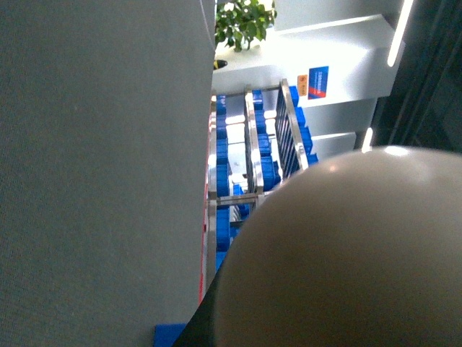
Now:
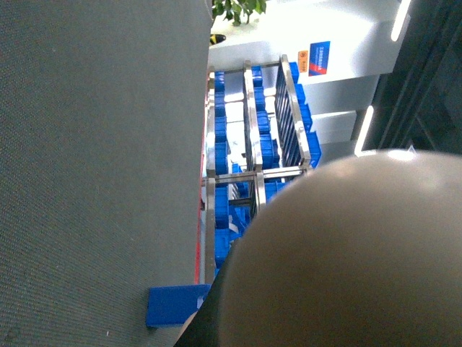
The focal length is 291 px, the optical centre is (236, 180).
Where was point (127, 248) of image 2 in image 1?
[135, 287]
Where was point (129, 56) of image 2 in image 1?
[140, 101]
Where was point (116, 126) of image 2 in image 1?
[127, 170]
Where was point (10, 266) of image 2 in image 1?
[32, 318]
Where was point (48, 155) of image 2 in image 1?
[67, 207]
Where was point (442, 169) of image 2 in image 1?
on the gripper
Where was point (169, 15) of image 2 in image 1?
[176, 55]
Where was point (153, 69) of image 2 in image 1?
[161, 109]
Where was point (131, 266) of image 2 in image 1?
[138, 305]
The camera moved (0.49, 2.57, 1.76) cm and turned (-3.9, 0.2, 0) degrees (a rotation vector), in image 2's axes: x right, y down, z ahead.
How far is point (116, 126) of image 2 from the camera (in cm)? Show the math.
In image 1: (127, 170)
Lens distortion: small
With the camera's turn undone = (127, 170) rotated by (3.9, -0.2, 0) degrees = (125, 150)
Parallax in y = 150 - 126 = 24 px
Pixels from centre = 150 - 180 = -30 px
Depth = (focal length * move down - pixels from centre * move ahead) / parallax = (291 * 2.57 - (-30) * 1.76) / 24 = (747.87 - (-52.8)) / 24 = 800.67 / 24 = 33.4 cm
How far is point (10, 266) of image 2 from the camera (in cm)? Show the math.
In image 1: (32, 318)
Lens distortion: small
With the camera's turn undone = (32, 318) rotated by (3.9, -0.2, 0) degrees = (36, 295)
Parallax in y = 295 - 266 = 29 px
Pixels from centre = 295 - 180 = 115 px
Depth = (focal length * move down - pixels from centre * move ahead) / parallax = (291 * 2.57 - 115 * 1.76) / 29 = (747.87 - 202.4) / 29 = 545.47 / 29 = 18.8 cm
